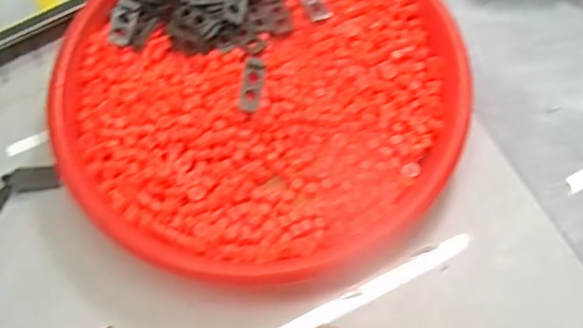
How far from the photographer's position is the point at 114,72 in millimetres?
372

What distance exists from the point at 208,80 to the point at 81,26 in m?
0.089

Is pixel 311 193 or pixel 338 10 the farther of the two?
pixel 338 10

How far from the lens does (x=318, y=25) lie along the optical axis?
1.257 feet

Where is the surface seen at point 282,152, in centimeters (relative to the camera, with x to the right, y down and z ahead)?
(-0.5, -0.7, 35.5)

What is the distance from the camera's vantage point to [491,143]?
366mm

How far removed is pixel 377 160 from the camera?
1.132 ft

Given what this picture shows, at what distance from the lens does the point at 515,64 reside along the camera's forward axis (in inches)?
15.18

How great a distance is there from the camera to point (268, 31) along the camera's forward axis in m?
0.383

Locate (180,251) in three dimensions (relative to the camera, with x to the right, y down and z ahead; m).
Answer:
(-0.062, 0.049, 0.320)

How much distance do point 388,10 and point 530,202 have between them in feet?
0.507

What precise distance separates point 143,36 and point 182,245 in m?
0.148

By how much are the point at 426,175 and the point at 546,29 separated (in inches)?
5.97

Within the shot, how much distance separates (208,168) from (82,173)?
2.88 inches

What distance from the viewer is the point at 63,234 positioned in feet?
1.146

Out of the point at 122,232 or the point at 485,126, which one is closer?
the point at 122,232

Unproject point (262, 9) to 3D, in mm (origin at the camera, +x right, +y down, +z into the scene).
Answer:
(-20, -106, 397)

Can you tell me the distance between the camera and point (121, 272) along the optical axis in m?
0.339

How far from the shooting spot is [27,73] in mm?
405

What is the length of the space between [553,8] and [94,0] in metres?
0.315
